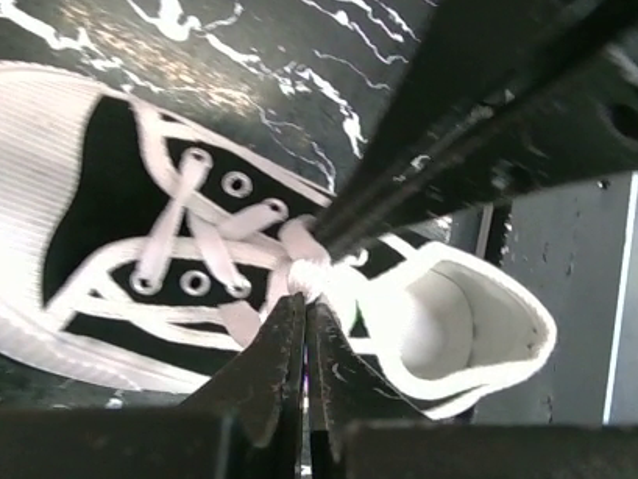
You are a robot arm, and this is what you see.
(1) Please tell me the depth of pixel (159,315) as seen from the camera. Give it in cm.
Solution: approximately 19.6 centimetres
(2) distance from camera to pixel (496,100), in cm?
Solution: approximately 11.6 centimetres
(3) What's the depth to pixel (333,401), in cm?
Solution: approximately 8.4 centimetres
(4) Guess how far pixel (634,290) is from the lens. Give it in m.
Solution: approximately 0.432 metres
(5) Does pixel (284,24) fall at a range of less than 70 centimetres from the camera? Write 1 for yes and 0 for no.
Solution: 1
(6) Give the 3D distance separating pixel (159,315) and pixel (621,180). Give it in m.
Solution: approximately 0.363 metres
